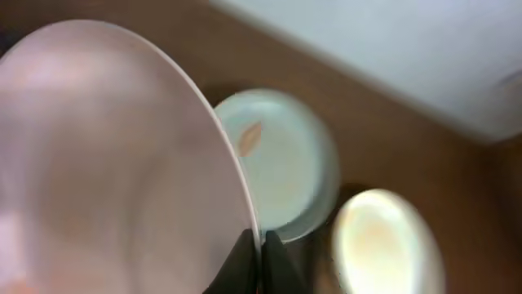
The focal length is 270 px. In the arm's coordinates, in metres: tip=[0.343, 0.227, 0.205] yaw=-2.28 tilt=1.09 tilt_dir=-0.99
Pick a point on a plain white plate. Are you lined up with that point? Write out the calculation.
Plain white plate: at (123, 164)
Where the gripper would land, going straight down: (152, 290)
Gap right in the picture ≈ -0.052 m
Gap up in the picture ≈ 0.044 m
Picture right, in the arm's axes = (cos(yaw), sin(yaw)) = (cos(-2.28), sin(-2.28)) = (-0.651, -0.759)
Picture up, in the arm's axes = (-sin(yaw), cos(yaw)) = (0.759, -0.651)
Move = gap right · picture right + gap up · picture up = -0.052 · (-0.651, -0.759) + 0.044 · (0.759, -0.651) = (0.067, 0.011) m
Target = tip + move = (0.343, 0.227) + (0.067, 0.011) = (0.410, 0.238) m
Distance to move = √(0.067² + 0.011²) = 0.068 m
Lined up (within 0.02 m)? 0.068 ≥ 0.02, so no
